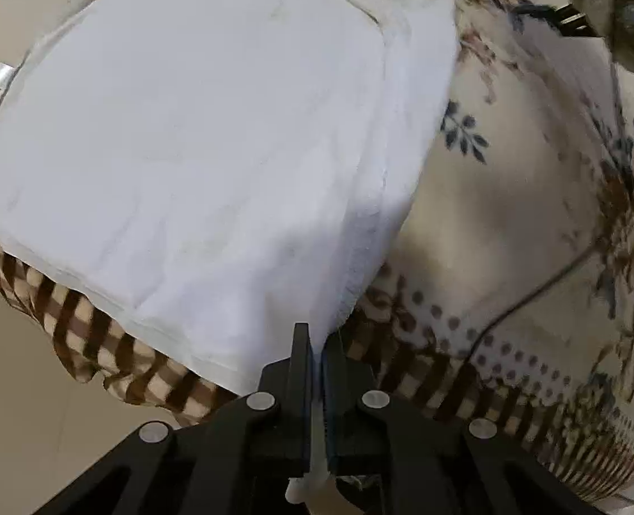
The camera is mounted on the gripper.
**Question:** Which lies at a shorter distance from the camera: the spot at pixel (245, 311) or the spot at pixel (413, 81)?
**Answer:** the spot at pixel (245, 311)

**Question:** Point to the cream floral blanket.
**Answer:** (534, 208)

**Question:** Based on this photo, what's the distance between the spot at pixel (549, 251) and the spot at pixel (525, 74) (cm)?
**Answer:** around 19.1 cm

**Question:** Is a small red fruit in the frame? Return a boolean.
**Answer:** false

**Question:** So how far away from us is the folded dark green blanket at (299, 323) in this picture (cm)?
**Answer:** This photo doesn't show any folded dark green blanket.

